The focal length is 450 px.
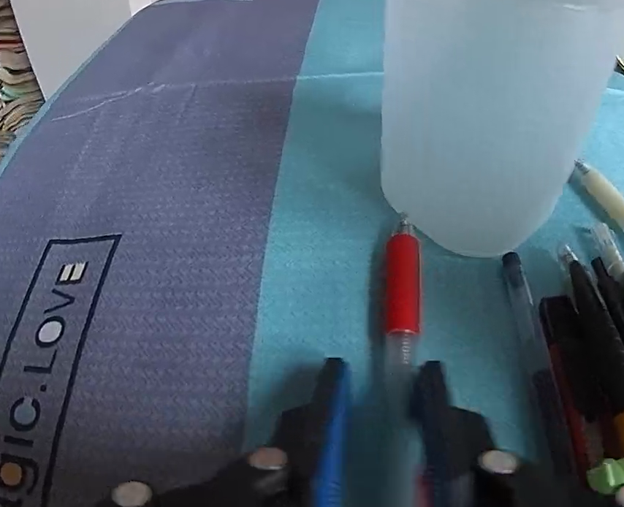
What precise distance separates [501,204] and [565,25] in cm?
6.4

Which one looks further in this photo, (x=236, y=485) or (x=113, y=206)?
(x=113, y=206)

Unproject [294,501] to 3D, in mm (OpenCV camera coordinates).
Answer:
(-5, 45, 73)

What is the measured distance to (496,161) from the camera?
121 mm

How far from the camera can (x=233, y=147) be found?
202 millimetres

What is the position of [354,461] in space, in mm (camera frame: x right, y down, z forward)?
(10, 57, 113)

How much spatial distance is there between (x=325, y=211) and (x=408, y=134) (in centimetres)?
4.8

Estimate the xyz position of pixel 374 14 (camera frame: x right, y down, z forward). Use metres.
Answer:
(0.040, -0.177, 0.296)

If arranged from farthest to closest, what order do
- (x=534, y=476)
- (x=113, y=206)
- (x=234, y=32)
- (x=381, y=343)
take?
(x=234, y=32), (x=113, y=206), (x=381, y=343), (x=534, y=476)

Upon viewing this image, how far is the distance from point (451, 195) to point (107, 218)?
5.56 inches

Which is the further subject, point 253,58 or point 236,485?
point 253,58

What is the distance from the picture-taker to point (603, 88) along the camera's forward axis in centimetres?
10.8

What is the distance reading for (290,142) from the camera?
0.660ft

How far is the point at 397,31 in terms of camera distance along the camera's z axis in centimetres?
11.5

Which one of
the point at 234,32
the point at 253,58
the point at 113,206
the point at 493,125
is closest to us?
the point at 493,125

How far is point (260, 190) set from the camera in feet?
0.60

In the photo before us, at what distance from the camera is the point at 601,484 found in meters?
0.09

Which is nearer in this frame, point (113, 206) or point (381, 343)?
point (381, 343)

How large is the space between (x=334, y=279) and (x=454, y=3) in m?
0.10

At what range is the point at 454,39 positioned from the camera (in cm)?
9.9

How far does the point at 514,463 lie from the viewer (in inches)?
2.80

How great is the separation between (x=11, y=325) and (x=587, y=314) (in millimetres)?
209

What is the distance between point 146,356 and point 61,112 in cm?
19.4
